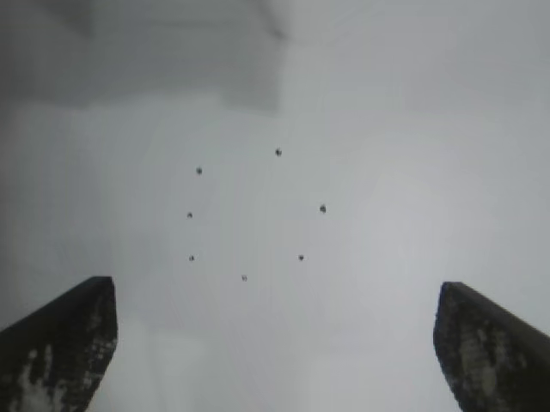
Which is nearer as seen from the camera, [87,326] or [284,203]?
[87,326]

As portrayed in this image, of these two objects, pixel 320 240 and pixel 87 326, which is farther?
pixel 320 240

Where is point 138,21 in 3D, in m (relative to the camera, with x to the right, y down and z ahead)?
(-0.077, -0.097, 0.246)

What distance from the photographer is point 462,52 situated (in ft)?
0.815

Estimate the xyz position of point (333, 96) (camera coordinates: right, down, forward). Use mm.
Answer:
(32, -58, 255)

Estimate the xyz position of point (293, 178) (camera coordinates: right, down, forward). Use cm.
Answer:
(0.9, -1.1, 26.7)

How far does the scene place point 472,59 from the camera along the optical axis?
0.249 metres

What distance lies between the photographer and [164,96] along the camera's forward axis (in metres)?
0.255

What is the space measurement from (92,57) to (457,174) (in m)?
0.223

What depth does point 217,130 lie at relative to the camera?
0.260 meters

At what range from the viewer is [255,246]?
27.8 cm

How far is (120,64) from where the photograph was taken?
0.825 feet

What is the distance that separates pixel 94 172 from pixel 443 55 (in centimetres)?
21.3

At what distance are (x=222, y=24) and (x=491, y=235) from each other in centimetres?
20.5

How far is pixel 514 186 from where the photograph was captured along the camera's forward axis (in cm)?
26.8

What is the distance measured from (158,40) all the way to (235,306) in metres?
0.169

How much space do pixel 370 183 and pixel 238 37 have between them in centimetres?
11.5

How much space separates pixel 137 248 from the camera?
0.278 metres

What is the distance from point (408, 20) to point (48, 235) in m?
0.248

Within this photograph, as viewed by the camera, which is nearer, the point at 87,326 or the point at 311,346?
the point at 87,326

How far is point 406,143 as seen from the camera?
0.857 ft
